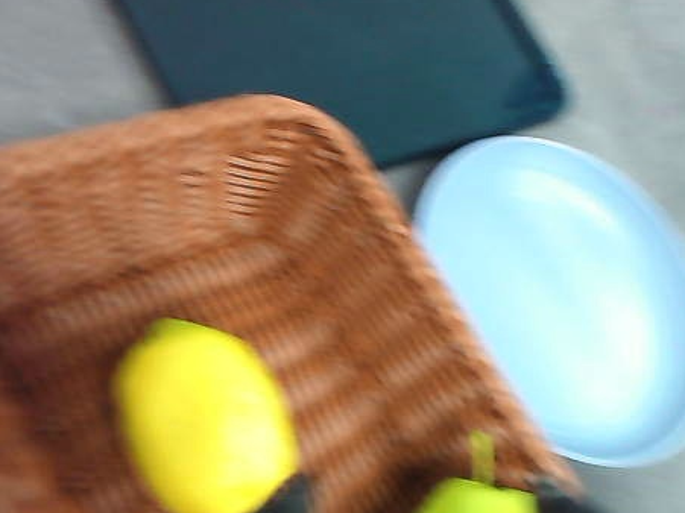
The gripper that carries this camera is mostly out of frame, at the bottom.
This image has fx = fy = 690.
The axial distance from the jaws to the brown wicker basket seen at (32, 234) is 14.5 centimetres.
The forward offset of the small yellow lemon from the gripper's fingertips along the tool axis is 9.9 centimetres.
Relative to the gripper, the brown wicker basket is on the left.
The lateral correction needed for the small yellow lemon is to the left.
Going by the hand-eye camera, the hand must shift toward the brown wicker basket up.
